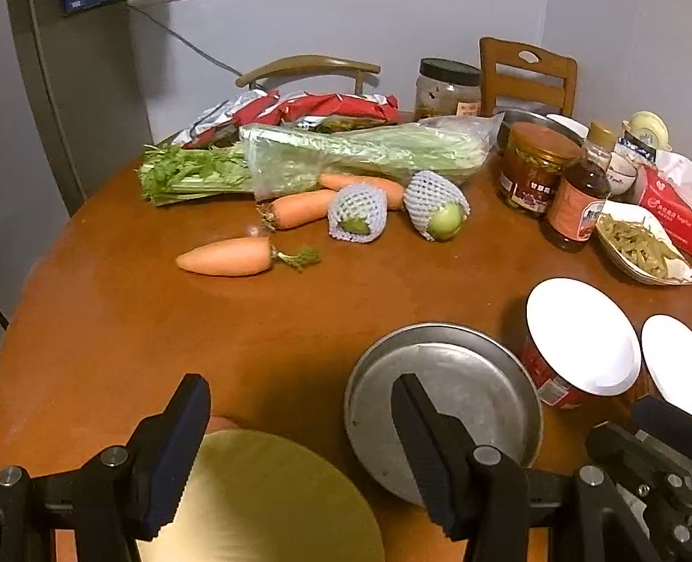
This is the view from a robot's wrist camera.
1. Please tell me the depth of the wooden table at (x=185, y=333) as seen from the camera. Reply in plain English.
About 10.9 in.
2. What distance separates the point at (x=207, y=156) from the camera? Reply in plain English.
That's 14.4 in.
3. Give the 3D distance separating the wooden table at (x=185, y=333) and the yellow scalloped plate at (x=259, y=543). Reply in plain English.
Around 6.9 in.
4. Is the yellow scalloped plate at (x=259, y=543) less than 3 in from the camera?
No
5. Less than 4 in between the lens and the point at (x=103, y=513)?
Yes
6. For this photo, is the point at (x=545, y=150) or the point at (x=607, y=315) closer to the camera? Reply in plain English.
The point at (x=607, y=315) is in front.
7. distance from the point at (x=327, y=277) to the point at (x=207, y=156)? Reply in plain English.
~7.3 in
